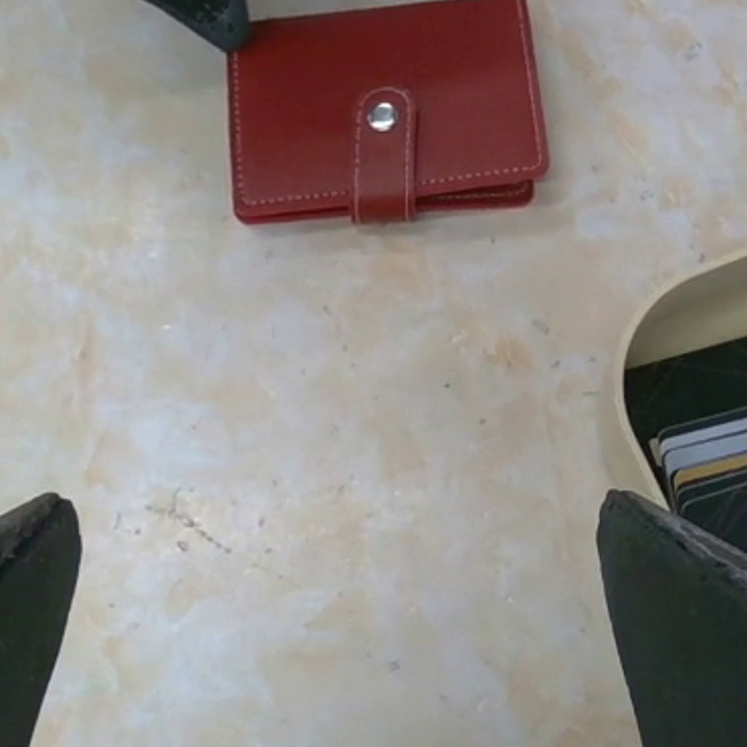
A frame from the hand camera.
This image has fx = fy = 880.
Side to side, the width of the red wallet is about 0.104 m.
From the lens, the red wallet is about 0.287 m away.
